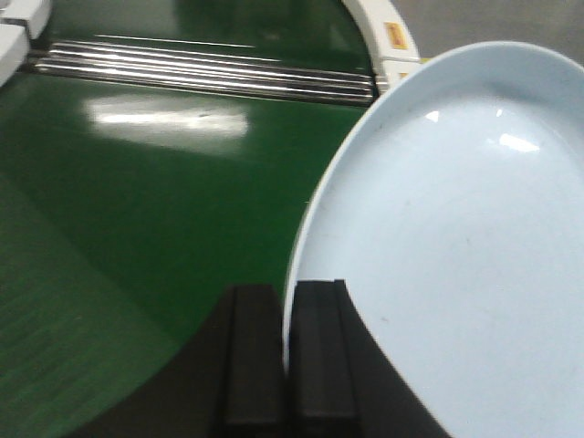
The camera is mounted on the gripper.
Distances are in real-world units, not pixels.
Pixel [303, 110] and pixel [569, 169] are 18.2 inches apart.
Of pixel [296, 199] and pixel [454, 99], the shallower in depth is pixel [454, 99].
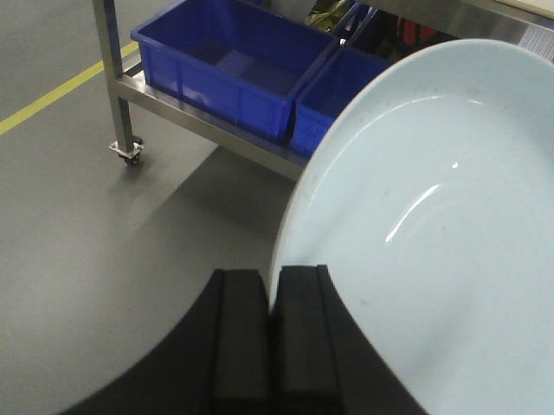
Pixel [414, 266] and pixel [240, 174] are 55.0 inches apart.
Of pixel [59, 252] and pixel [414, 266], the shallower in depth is pixel [414, 266].
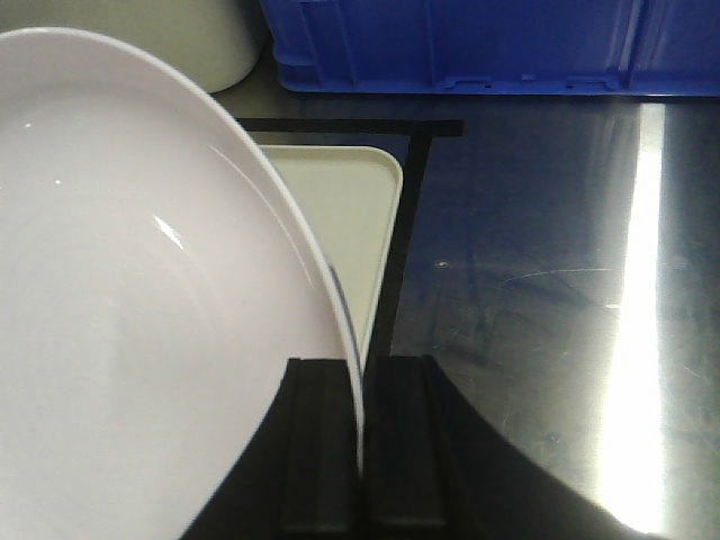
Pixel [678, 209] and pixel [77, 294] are 13.1 inches apart.
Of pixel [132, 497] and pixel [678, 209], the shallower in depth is pixel [132, 497].
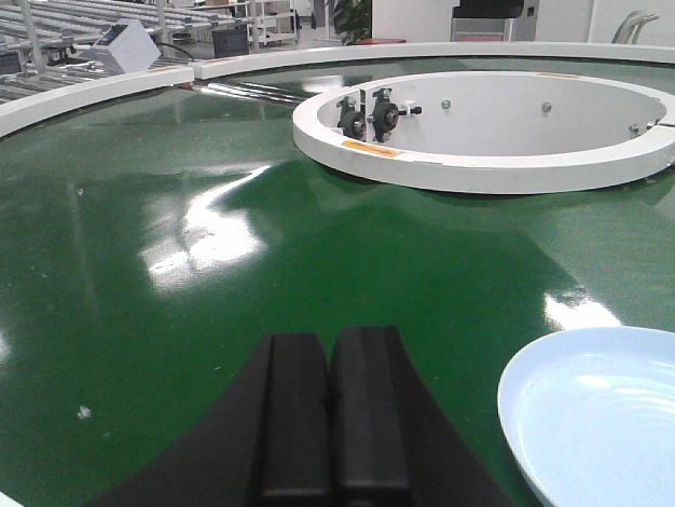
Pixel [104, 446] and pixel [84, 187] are 17.8 inches apart.
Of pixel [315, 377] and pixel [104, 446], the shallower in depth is pixel [315, 377].
